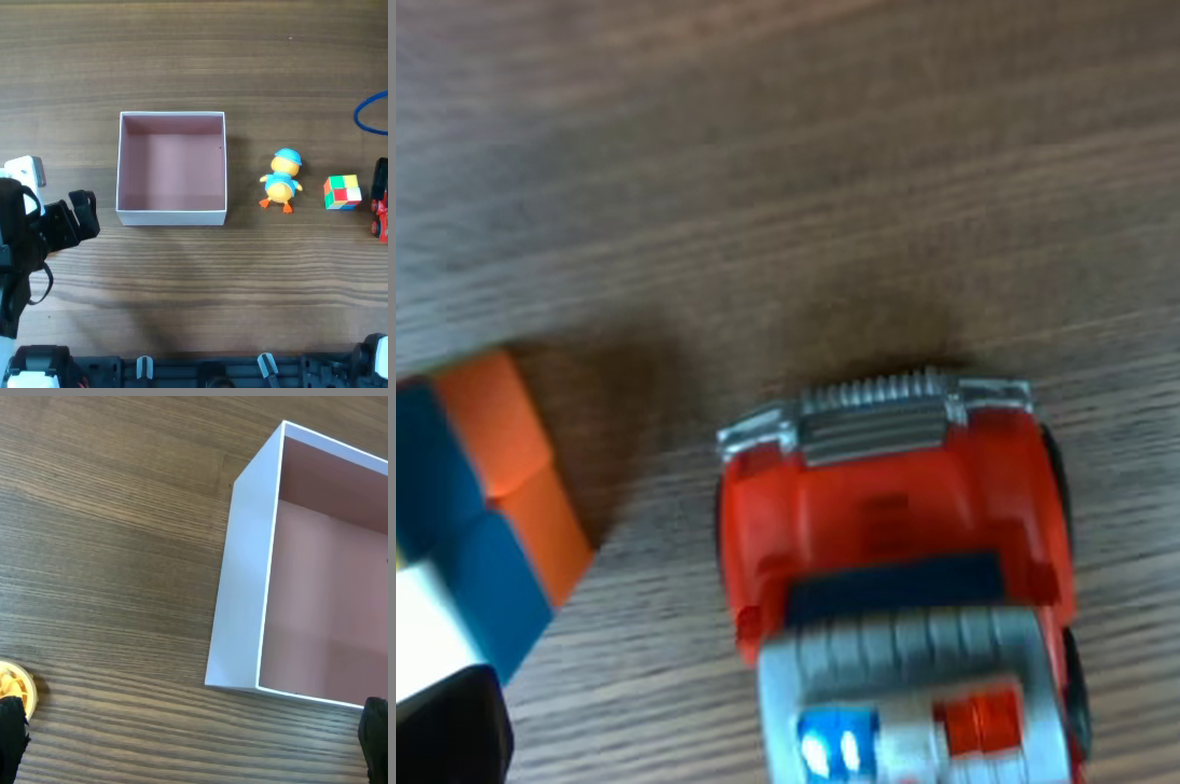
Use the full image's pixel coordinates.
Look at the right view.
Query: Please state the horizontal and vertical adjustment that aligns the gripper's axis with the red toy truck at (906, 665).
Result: Right 0.1 cm / up 0.0 cm.
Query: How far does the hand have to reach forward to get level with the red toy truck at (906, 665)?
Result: Approx. 0.7 cm.
